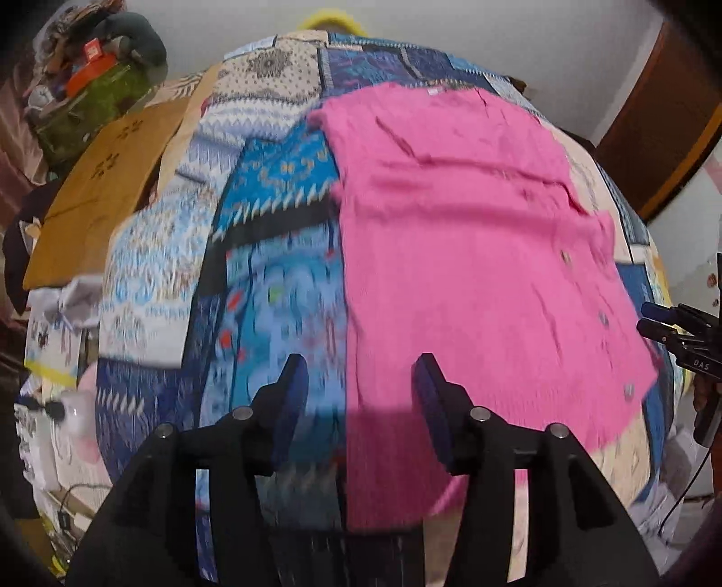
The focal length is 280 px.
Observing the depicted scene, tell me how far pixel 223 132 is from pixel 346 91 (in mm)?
222

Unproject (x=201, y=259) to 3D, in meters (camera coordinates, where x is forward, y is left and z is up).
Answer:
(0.225, 0.148, 0.030)

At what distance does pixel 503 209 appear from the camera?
0.584ft

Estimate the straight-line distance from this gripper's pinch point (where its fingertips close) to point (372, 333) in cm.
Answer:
1.6

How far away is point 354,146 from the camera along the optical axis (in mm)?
215

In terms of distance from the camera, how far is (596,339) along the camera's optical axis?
0.451ft

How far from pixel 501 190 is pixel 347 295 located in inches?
6.47

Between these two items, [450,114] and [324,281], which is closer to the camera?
[324,281]

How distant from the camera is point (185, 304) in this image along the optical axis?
0.203m

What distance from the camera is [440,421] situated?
3.17 inches

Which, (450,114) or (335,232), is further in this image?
(450,114)

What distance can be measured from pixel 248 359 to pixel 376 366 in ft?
0.254

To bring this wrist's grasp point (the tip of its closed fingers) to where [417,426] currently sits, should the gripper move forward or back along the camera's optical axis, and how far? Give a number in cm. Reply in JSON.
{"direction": "back", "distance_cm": 1.9}

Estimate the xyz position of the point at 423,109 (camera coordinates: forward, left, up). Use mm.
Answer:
(266, -71, 210)

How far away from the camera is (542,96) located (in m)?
1.222

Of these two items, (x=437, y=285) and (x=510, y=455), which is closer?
(x=510, y=455)

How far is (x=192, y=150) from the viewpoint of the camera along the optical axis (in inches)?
11.75

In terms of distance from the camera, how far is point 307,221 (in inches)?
7.88

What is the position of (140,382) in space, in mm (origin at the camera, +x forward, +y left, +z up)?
(164, 182, -74)

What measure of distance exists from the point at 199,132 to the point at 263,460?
1.340 ft

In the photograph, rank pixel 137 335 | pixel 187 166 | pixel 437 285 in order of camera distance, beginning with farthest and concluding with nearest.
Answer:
pixel 187 166, pixel 137 335, pixel 437 285

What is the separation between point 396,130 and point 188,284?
24.2cm

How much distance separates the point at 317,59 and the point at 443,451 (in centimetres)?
65.2

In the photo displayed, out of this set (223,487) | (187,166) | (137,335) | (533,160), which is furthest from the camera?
(187,166)

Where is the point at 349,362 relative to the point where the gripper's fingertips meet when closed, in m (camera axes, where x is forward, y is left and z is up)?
(0.001, 0.006, 0.001)

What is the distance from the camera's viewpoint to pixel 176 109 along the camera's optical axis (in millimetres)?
419

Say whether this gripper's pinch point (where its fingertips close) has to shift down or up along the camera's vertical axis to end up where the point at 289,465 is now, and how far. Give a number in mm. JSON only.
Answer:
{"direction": "down", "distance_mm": 47}
